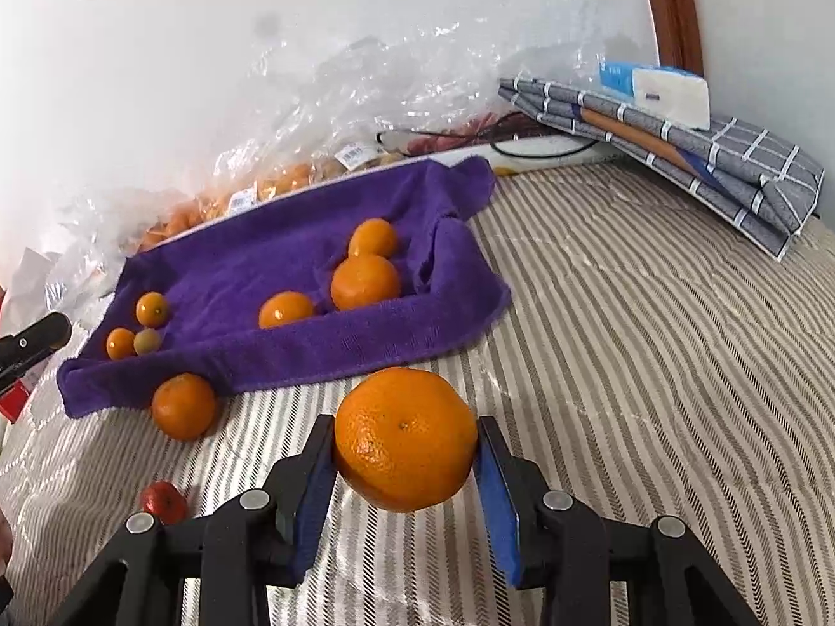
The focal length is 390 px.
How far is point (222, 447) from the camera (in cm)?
19.6
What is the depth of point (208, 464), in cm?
18.9
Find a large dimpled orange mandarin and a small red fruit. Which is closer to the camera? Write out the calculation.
Large dimpled orange mandarin: at (406, 439), depth ≈ 10.0 cm
Small red fruit: at (164, 501), depth ≈ 15.7 cm
Comparison: 10.0 < 15.7
Closer: large dimpled orange mandarin
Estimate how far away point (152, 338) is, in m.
0.273
